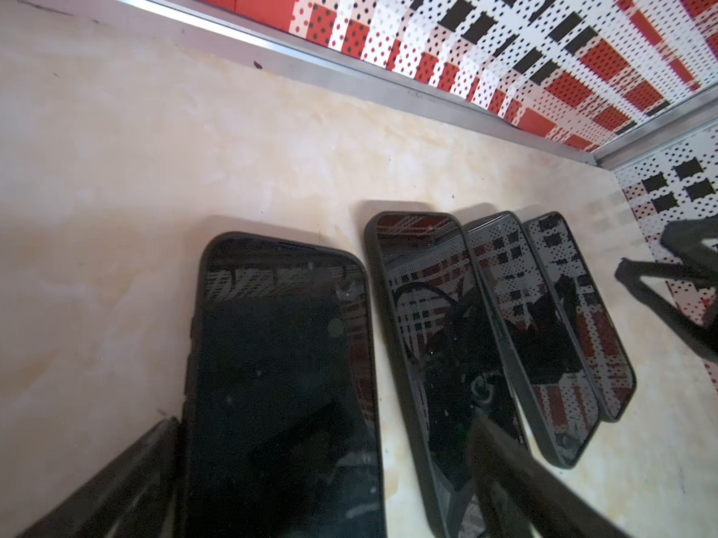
[INFO] depth reading for the slim phone at x=555, y=391: 19 cm.
[INFO] depth reading for the black phone case at x=549, y=221: 25 cm.
[INFO] the slim phone at x=555, y=391 lateral side relative to the gripper: Right.
[INFO] left-right and up-down from the gripper's centerline to the black phone case at x=549, y=221: Right 19 cm, up 1 cm.
